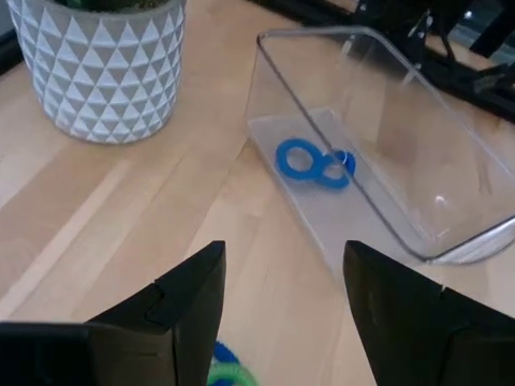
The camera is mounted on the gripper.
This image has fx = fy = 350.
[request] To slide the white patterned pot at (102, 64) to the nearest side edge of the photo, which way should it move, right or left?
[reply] Left.
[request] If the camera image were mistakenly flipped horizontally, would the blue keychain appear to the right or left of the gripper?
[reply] Left.
